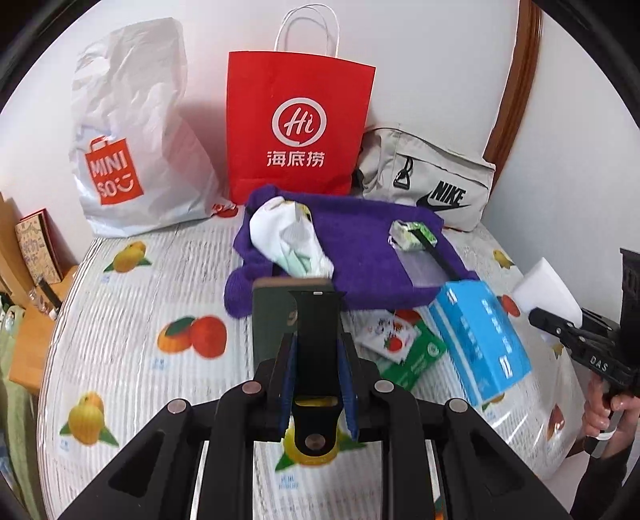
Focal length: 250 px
Looking at the point at (257, 194) and the point at (485, 231), the camera sits closer to the point at (257, 194).
Comparing the point at (223, 251) and the point at (434, 111), the more distant object is the point at (434, 111).
From the camera, the point at (447, 158) is more distant than the point at (219, 412) by 344 millimeters.
As far as I can tell, the point at (297, 159) is 377 millimeters from the camera.
